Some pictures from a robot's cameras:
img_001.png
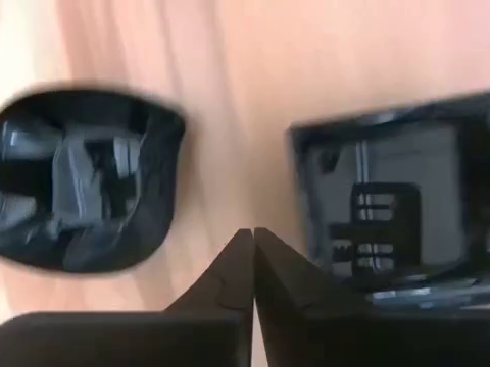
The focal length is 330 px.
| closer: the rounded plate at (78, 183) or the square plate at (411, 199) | the square plate |
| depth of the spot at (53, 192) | 14 cm |
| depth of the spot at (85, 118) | 14 cm |
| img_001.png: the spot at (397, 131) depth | 10 cm |
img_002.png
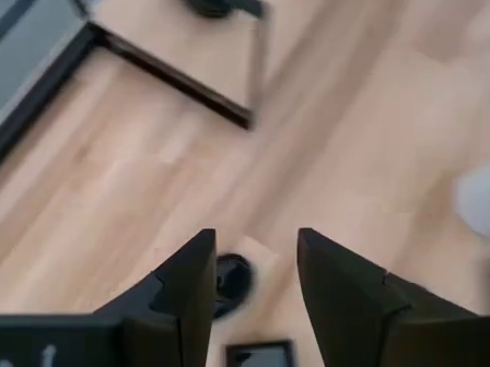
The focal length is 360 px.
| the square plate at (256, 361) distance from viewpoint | 31 cm |
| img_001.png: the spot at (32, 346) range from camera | 3 cm |
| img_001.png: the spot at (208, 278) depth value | 7 cm |
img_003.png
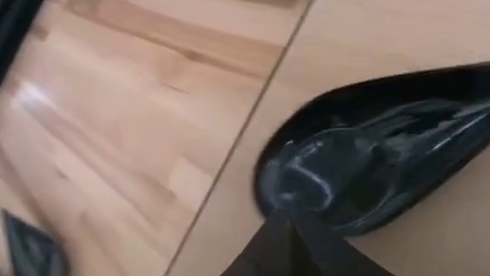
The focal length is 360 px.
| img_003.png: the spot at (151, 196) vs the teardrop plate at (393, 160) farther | the spot at (151, 196) |
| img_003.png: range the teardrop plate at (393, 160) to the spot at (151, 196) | 18 cm |
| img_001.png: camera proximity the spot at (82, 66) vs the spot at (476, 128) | the spot at (476, 128) |
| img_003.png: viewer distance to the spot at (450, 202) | 11 cm |
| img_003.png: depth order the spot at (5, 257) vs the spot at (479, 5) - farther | the spot at (5, 257) |
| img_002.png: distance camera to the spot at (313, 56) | 39 cm |
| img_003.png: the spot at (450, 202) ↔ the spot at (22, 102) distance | 43 cm |
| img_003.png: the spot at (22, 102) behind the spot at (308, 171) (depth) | 28 cm |
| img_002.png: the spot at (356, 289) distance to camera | 7 cm |
